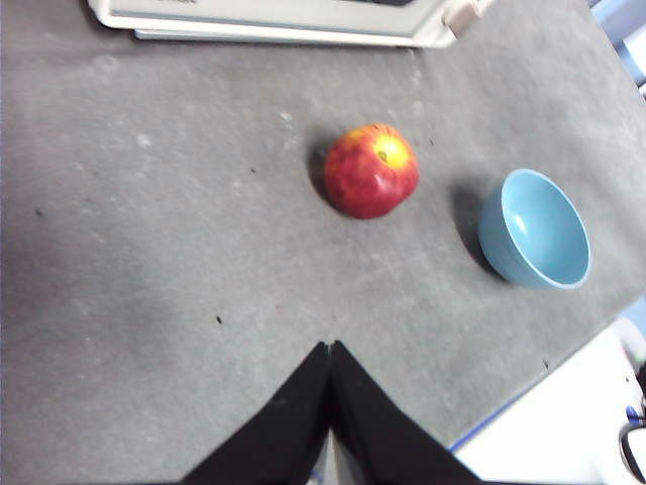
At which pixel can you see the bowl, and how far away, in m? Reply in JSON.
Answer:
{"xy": [535, 229], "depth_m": 0.496}

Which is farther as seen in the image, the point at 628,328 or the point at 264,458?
the point at 628,328

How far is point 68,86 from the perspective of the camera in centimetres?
31.3

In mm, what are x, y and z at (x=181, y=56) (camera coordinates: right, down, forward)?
(-120, -150, 370)

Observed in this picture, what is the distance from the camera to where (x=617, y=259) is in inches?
23.45

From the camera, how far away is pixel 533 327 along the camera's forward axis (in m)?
0.46

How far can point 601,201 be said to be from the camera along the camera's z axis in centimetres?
63.2

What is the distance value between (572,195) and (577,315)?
175 mm

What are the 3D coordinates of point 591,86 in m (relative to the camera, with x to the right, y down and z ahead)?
(0.436, -0.262, 0.768)

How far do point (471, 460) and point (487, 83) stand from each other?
455mm

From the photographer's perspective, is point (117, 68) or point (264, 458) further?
point (117, 68)

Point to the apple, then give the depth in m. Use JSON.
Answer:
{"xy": [370, 170], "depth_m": 0.357}

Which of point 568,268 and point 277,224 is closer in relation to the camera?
point 277,224

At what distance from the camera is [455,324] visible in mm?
410

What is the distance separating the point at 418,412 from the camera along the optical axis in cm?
35.6

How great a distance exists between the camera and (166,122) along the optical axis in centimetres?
34.1

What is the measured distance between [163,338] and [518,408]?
0.31m

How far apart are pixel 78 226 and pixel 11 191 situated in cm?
4.1

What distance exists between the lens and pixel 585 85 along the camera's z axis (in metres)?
0.76
